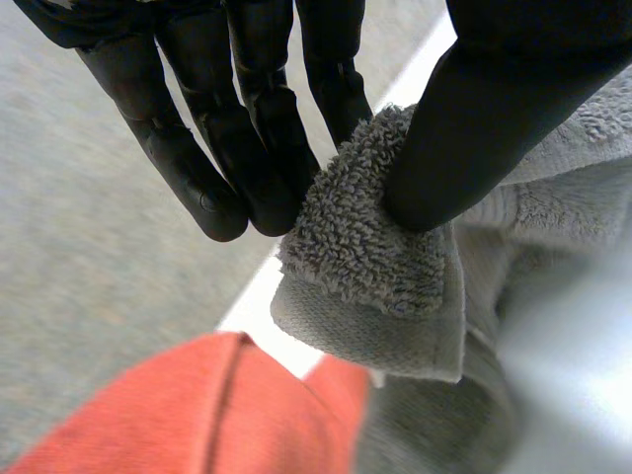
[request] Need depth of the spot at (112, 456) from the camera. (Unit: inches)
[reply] I'd estimate 9.6in.
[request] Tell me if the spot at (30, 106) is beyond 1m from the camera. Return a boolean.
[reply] false
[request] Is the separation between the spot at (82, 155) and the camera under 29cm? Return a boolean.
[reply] false
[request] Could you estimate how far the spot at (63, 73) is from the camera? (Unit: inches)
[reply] Roughly 19.9in.
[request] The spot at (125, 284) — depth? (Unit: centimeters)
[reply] That's 57.9cm.
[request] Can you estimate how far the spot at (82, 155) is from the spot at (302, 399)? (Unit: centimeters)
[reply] Around 45.4cm, point to point.
